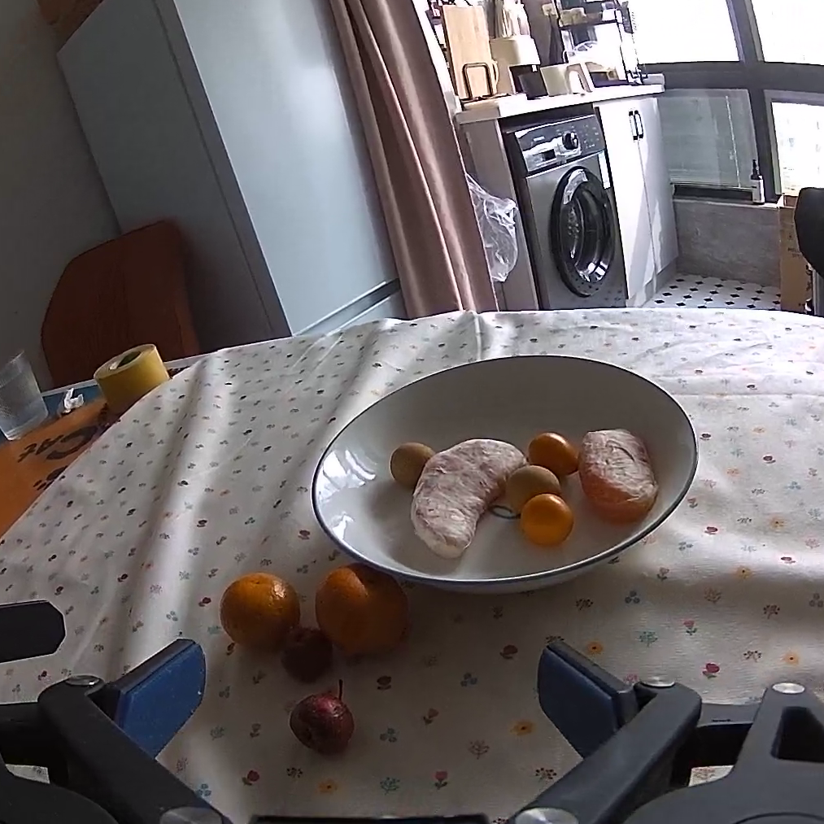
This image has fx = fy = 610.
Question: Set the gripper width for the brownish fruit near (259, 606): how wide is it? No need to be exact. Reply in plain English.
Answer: The width across the brownish fruit near (259, 606) works out to 39 mm.

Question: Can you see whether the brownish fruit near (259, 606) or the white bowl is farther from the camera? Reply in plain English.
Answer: Measured from the camera, the farther of the brownish fruit near (259, 606) and the white bowl is the white bowl.

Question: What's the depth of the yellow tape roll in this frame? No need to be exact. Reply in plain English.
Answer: The distance between the camera and the yellow tape roll comes out to 629 mm.

